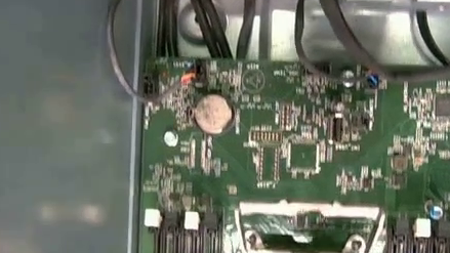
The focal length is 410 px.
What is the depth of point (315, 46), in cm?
23.1
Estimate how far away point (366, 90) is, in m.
0.216
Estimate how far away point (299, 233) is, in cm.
21.8
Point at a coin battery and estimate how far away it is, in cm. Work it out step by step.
Position in the image: (212, 115)
Edge pixels: (199, 100), (226, 127)
Apparent span = sqrt((226 - 199)^2 + (127 - 100)^2) = 38 px
True span ≈ 2.0 cm
Distance = focal length * true span / apparent span = 410 * 2.0 / 38 = 21.6 cm
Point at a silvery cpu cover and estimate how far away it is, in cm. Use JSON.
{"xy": [297, 209], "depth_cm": 21.8}
